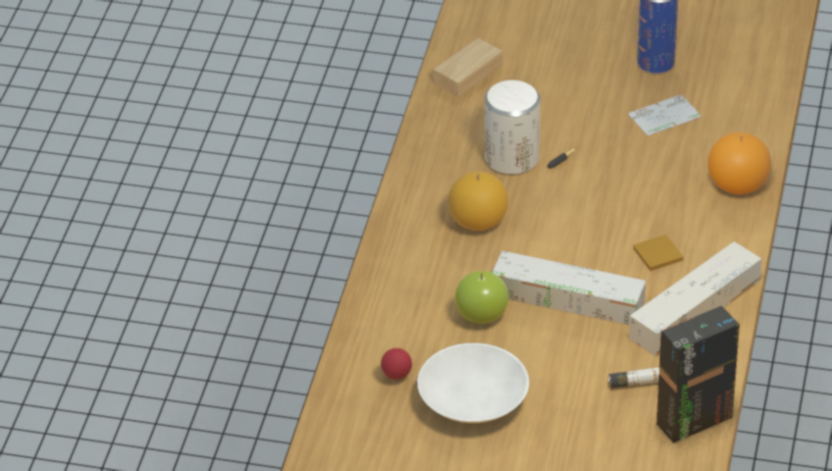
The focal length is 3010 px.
Prompt: what depth is the block located at (468, 67) at
Response: About 4.20 metres.

Prompt: Would you say the box located at (697, 374) is wider than 0.053 metres? Return a boolean.
Response: True

Prompt: In this image, is the block located at (468, 67) narrower than 0.09 metres? Return a boolean.
Response: True

